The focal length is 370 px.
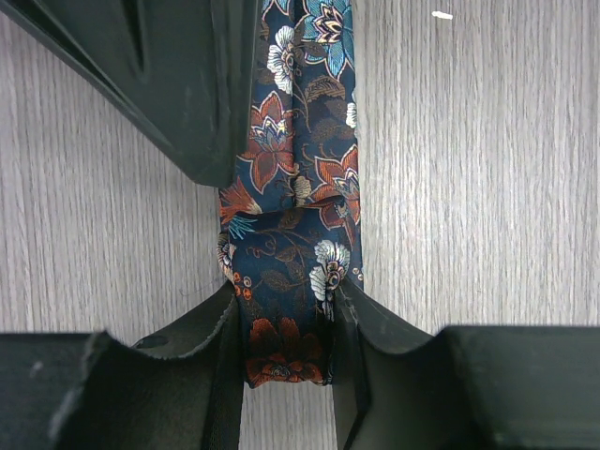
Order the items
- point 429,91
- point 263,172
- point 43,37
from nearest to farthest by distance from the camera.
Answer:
point 43,37 < point 263,172 < point 429,91

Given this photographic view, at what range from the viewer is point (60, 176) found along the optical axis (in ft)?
0.530

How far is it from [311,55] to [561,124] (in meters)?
0.113

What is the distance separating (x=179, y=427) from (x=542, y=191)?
0.172 m

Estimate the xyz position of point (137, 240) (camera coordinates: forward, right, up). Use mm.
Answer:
(162, -72, -6)

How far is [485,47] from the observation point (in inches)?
6.20

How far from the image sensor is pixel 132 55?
0.086 m

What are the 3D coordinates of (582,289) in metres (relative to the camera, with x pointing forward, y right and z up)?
(0.161, 0.125, -0.028)

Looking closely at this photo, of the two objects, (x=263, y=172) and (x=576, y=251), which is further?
(x=576, y=251)

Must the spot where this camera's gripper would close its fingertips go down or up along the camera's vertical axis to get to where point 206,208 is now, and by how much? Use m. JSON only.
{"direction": "up", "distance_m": 0.026}

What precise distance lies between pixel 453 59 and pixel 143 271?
0.538ft

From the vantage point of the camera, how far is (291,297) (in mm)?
112

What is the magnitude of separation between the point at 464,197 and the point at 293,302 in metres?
0.095

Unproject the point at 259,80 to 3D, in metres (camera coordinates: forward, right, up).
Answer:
(0.127, -0.014, 0.051)

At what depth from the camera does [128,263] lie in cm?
16.3

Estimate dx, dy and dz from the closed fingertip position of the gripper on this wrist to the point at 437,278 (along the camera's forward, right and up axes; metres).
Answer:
(0.012, 0.063, -0.005)

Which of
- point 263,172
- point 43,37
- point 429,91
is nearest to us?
point 43,37

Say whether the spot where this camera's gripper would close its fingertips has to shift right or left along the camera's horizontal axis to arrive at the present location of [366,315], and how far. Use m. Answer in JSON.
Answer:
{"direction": "right", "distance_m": 0.020}

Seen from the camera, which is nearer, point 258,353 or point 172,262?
point 258,353

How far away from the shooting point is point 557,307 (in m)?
0.162

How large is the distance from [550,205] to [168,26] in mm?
164

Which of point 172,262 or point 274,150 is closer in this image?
point 274,150

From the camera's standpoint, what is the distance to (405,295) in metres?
0.162

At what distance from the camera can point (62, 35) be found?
0.083m

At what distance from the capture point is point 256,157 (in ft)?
0.415

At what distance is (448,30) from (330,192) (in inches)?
3.71

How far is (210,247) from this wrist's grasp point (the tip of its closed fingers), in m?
0.040
